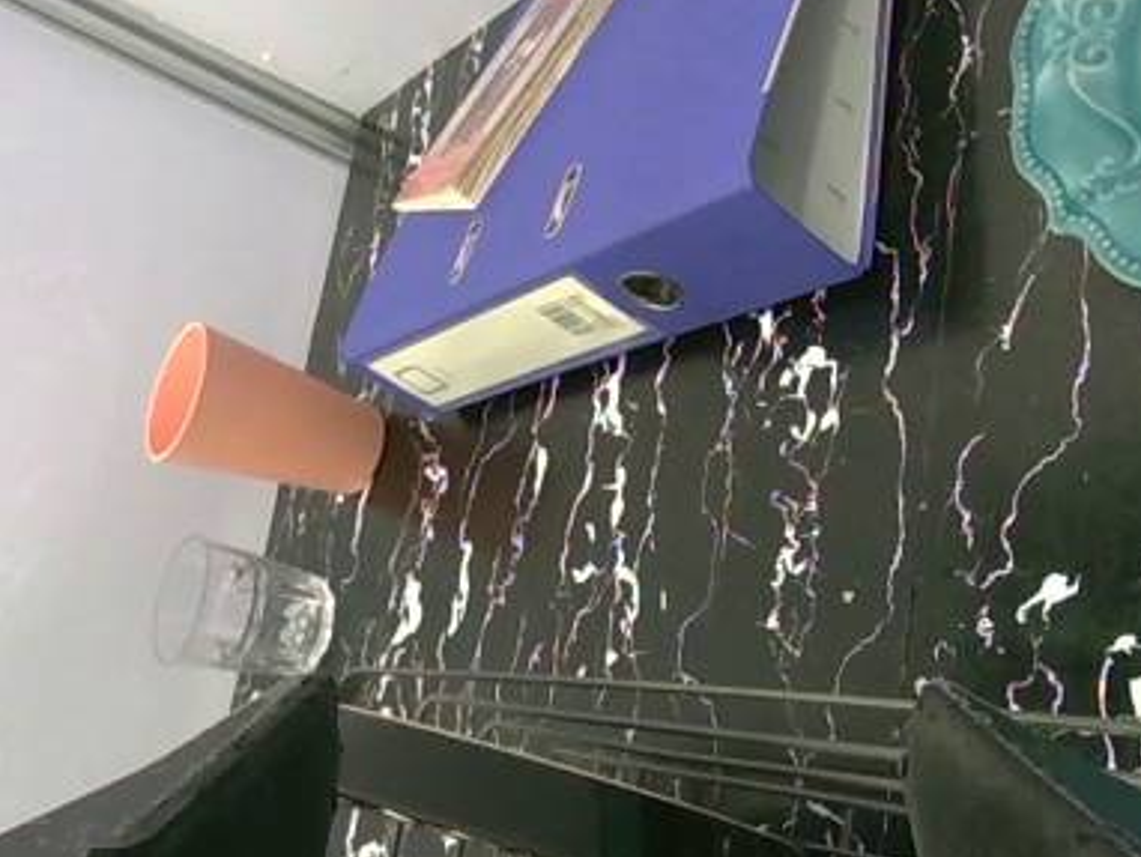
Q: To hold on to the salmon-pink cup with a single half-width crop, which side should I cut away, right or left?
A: Right.
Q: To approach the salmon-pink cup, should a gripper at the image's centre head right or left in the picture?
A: Left.
